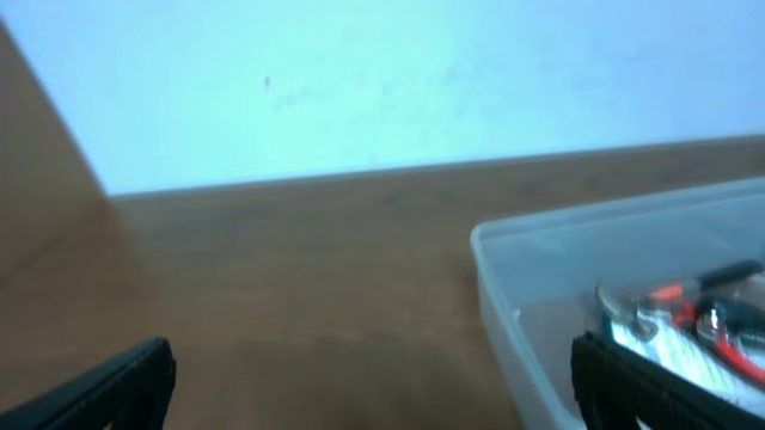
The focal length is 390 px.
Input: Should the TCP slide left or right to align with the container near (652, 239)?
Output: Right
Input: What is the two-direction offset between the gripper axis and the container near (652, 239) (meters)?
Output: 0.246 m right, then 0.104 m down
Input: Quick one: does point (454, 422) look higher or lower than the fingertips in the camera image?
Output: Lower
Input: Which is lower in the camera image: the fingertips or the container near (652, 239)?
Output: The fingertips
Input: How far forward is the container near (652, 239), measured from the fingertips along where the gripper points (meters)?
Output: 0.239 m
